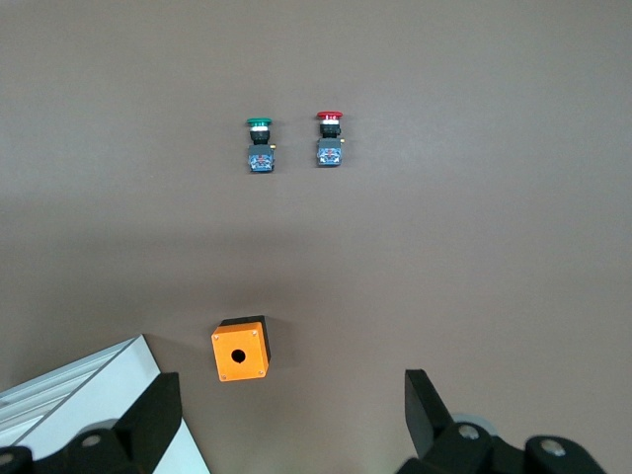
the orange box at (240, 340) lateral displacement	4in left
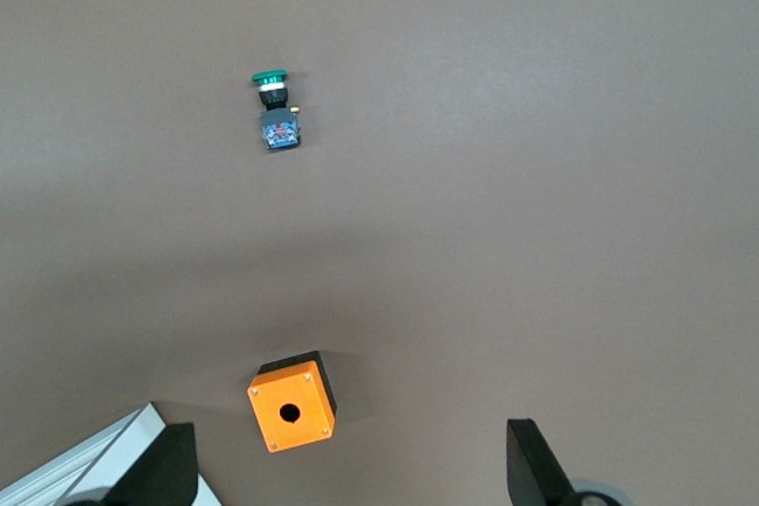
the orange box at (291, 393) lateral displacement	3in left
